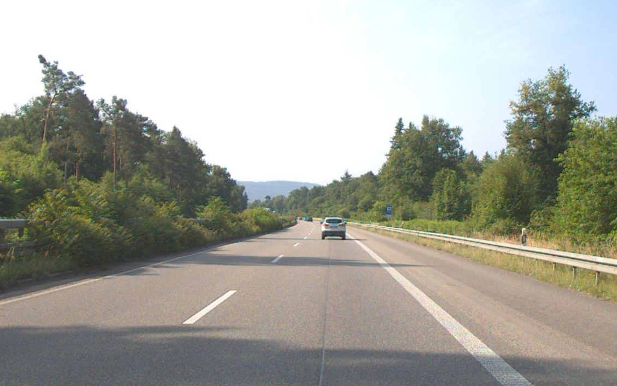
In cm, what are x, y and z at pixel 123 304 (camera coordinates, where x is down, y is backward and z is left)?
(182, -1532, 317)

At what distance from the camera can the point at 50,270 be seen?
70.4 ft

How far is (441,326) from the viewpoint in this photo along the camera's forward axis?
12.4m

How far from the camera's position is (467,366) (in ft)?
29.7

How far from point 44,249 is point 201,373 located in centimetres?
1535

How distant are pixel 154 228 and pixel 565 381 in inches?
1084

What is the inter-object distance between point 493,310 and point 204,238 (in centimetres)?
3221

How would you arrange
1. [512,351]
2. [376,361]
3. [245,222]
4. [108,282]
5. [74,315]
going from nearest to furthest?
1. [376,361]
2. [512,351]
3. [74,315]
4. [108,282]
5. [245,222]

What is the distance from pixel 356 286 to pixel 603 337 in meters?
8.73

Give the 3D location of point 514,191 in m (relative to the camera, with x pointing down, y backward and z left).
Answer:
(-0.08, -48.45, -11.45)

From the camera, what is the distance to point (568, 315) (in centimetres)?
1404

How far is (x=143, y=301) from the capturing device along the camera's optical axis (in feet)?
50.9

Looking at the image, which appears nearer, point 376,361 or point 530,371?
point 530,371

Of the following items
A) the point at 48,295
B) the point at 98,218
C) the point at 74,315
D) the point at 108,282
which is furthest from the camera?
the point at 98,218

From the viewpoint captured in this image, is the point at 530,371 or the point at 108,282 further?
the point at 108,282

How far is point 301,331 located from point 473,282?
33.6 feet

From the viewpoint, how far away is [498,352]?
33.0 feet

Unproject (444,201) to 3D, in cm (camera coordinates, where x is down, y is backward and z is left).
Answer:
(72, -7501, -1166)

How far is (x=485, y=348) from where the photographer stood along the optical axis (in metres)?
10.3

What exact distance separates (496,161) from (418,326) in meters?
38.5

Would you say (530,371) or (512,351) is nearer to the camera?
(530,371)

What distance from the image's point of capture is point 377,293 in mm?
17540

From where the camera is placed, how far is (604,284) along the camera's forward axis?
1847cm
